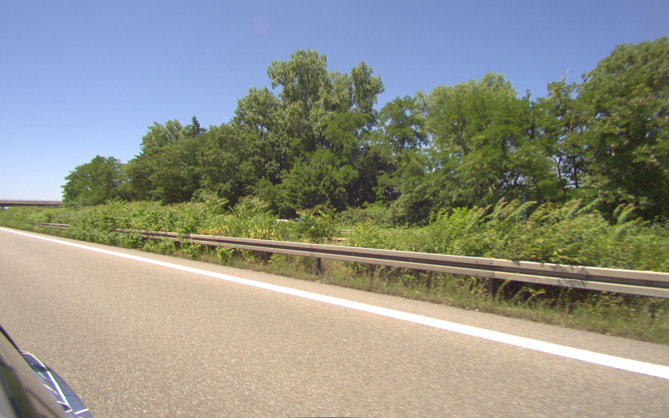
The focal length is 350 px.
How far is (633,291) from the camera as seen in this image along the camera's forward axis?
4.44 meters

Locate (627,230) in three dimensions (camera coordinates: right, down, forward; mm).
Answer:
(3825, 285, 4467)

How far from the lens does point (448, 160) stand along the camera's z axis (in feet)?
105

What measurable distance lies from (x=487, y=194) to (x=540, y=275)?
28057 millimetres

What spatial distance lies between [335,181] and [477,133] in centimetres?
1823

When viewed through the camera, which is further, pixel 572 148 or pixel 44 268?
pixel 572 148

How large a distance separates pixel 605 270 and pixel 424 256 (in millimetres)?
2499

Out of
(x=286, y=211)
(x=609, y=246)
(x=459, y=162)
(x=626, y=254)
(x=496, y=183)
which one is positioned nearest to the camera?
(x=626, y=254)

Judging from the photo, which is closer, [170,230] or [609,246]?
[609,246]

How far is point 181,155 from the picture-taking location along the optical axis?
218ft

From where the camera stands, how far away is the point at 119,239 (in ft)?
53.0

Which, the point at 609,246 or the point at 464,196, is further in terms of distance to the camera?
the point at 464,196

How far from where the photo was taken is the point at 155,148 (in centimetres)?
7726

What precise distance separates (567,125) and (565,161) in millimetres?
3003

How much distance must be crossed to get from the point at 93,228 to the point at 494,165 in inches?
1111

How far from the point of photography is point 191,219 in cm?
1241

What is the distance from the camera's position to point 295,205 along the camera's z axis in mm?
42878

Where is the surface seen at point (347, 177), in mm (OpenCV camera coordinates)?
(2398, -3806, 44746)

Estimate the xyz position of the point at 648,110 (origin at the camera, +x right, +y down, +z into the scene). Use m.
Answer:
(20.93, -6.18, 22.81)

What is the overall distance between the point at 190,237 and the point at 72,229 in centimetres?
1383

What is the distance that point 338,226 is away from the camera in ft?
36.6

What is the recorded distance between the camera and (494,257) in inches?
227

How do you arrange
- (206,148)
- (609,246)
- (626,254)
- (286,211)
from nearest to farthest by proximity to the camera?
(626,254)
(609,246)
(286,211)
(206,148)
